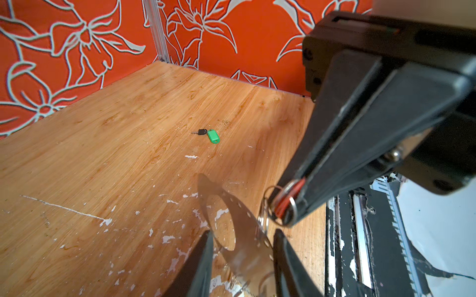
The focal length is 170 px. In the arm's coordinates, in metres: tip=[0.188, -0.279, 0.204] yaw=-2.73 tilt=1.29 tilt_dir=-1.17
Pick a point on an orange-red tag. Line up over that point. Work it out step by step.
Orange-red tag: pixel (283, 203)
Going straight down, the gripper lands at: (235, 293)
Offset right in the picture ≈ 0.017 m
Offset up in the picture ≈ 0.001 m
Picture right, in the arm's axes = (cos(yaw), sin(yaw)) = (cos(-2.73), sin(-2.73)) = (-0.916, -0.400)
Picture up, in the arm's axes = (-sin(yaw), cos(yaw)) = (0.400, -0.916)
Move = offset right × picture right + offset up × picture up = 0.017 × (-0.916, -0.400) + 0.001 × (0.400, -0.916) = (-0.015, -0.008) m
Target = tip + move = (0.188, -0.279) + (-0.015, -0.008) = (0.173, -0.287) m
Length of the move = √((-0.015)² + (-0.008)²) = 0.017 m
Lined up before the move (within 0.02 m)? 0.017 < 0.02, so yes
